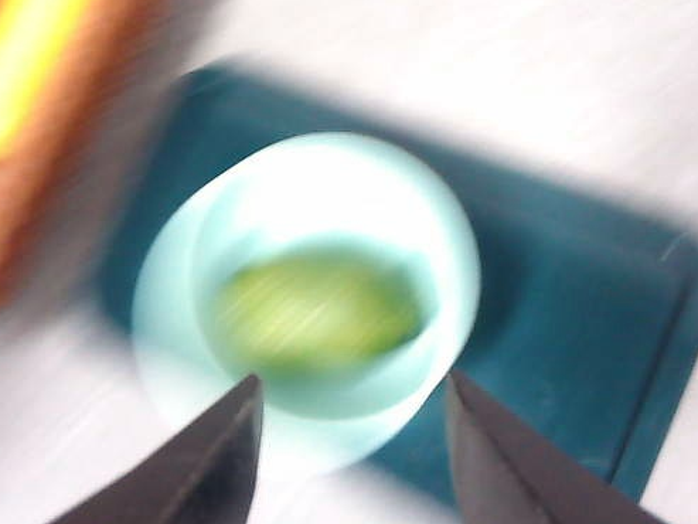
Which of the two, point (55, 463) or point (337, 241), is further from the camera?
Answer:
Looks like point (55, 463).
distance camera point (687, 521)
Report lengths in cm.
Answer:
Maybe 25.8cm.
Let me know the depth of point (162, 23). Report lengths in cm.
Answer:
It's 34.8cm away.
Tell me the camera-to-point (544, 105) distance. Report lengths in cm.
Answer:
Maybe 29.8cm.
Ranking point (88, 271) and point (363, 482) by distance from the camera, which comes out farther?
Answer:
Point (88, 271) is further.
